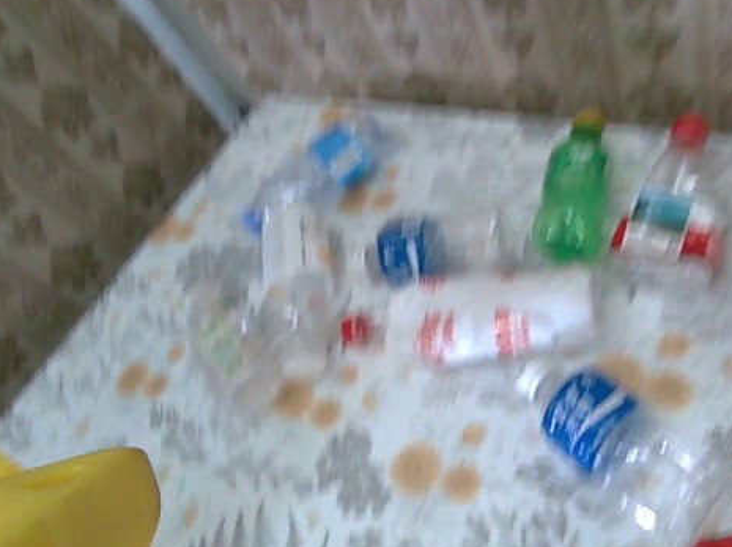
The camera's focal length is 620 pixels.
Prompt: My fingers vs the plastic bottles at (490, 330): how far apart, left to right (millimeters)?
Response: Right 30 mm

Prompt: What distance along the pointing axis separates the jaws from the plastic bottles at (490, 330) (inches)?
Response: 13.9 in

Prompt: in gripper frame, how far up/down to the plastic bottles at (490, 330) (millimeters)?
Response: Down 207 mm

